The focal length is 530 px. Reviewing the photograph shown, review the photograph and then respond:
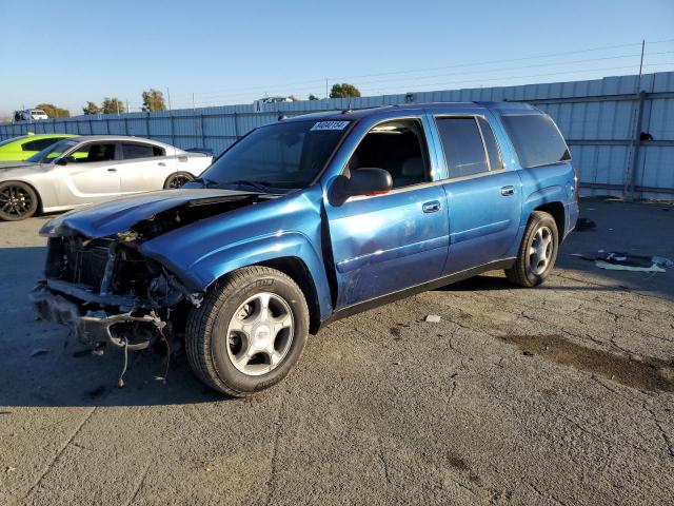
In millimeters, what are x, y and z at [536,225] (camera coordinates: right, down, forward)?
(2004, -280, 5320)

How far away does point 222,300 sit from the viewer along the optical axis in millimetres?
3078

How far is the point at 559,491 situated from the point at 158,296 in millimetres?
2380

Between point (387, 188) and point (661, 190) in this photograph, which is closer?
point (387, 188)

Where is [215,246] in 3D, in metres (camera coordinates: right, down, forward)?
(-0.71, -0.04, 3.10)

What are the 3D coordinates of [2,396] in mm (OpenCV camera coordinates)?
(-2157, 927, 3418)

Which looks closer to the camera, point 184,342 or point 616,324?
point 184,342

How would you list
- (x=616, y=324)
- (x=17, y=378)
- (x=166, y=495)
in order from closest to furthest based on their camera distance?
(x=166, y=495) → (x=17, y=378) → (x=616, y=324)

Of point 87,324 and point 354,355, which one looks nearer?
point 87,324

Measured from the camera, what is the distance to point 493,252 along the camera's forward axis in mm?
4906

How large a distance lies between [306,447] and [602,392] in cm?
195

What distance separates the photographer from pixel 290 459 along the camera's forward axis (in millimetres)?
2748

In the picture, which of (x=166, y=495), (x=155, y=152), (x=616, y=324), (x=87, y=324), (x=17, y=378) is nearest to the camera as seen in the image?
(x=166, y=495)

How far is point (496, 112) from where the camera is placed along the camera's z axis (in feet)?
17.0

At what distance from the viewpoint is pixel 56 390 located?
3.51 m

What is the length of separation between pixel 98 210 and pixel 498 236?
3.35 metres

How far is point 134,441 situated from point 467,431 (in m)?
1.85

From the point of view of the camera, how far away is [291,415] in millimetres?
3160

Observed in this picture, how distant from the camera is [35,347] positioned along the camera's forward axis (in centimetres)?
416

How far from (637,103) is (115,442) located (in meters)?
12.7

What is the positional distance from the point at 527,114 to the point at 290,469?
4.44 m

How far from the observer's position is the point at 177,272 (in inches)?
117

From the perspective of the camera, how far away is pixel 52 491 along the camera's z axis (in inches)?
99.3
